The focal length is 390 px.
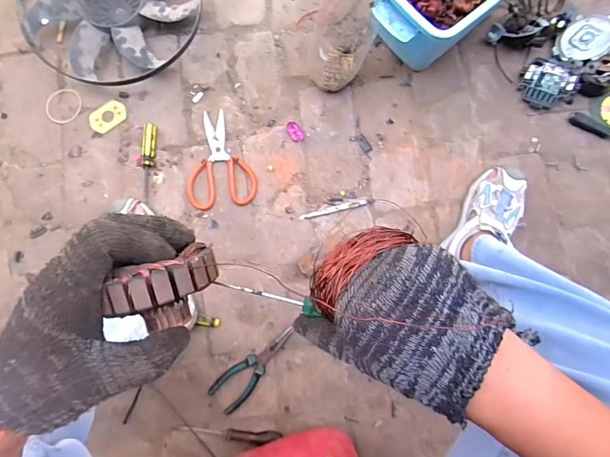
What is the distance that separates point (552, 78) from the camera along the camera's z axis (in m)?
0.76

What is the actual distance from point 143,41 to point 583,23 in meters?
0.85

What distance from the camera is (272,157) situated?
77.3 cm

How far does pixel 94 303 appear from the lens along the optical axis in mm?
221

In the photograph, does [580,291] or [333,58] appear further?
[333,58]

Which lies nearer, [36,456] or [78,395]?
[78,395]

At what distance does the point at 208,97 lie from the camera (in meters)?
0.79

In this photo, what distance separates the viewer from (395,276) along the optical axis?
0.21 m

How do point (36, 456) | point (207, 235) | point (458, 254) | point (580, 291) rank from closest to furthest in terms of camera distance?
point (36, 456) < point (580, 291) < point (458, 254) < point (207, 235)

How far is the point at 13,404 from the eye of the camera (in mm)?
209

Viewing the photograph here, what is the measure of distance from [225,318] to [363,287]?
1.847 ft

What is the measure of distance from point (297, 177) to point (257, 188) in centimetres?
8.1

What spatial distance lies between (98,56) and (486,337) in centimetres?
84.9

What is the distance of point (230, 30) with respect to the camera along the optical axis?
804 millimetres

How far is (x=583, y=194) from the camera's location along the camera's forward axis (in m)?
0.76

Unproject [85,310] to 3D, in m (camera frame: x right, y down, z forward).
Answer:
(-0.122, 0.046, 0.218)

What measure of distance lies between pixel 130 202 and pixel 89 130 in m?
0.19

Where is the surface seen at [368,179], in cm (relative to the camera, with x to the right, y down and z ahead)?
(12.5, -9.6, 76.3)

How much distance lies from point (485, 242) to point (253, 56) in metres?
0.57

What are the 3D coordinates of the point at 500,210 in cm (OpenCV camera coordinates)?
(34.3, -3.1, 68.7)

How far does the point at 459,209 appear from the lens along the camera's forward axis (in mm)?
753

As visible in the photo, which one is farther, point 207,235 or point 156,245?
point 207,235

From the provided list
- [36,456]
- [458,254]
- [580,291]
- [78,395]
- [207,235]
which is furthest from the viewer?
[207,235]
